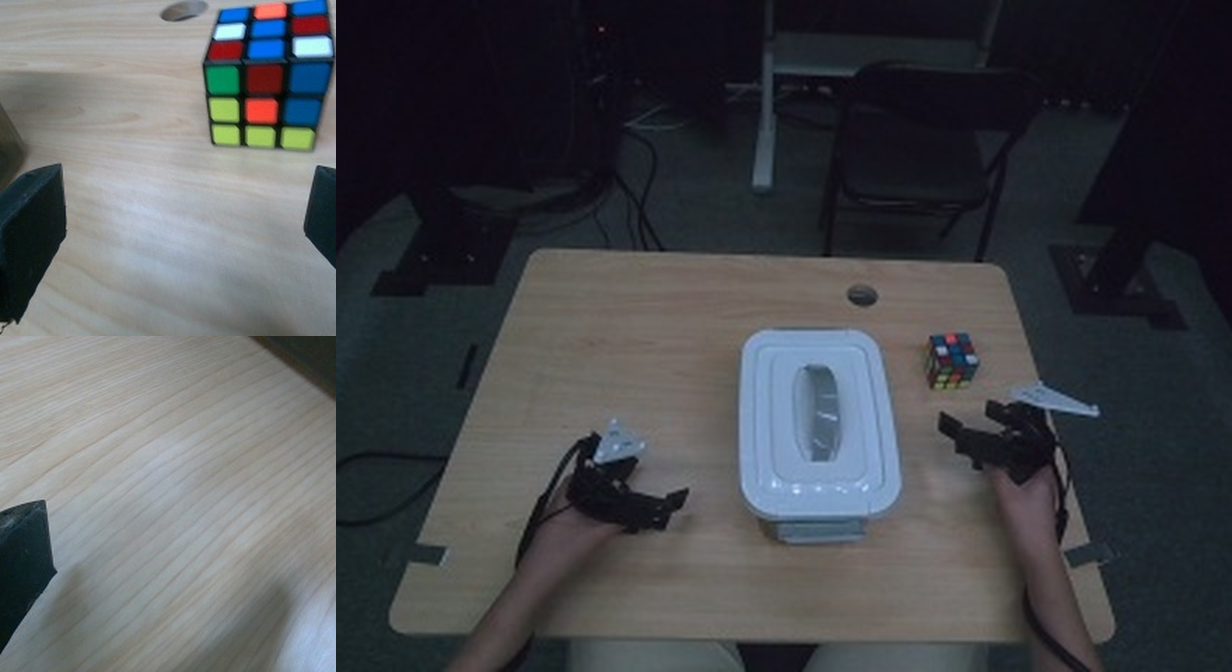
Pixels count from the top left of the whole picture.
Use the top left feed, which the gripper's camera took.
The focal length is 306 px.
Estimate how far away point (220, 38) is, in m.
0.15
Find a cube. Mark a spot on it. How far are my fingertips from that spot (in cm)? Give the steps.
Where the fingertips would meet: at (179, 185), depth ≈ 11.2 cm
Cube: at (267, 75), depth ≈ 13.8 cm
Ahead = object depth - fingertip depth = 13.8 - 11.2 = 2.6 cm
Right of the fingertips ≈ 4.2 cm
Down from the fingertips ≈ -4.9 cm
Straight-line distance = √(ahead² + right² + down²) = √(2.6² + 4.2² + (-4.9)²) = 7.0 cm
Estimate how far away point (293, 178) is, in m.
0.16
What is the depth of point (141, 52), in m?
0.28
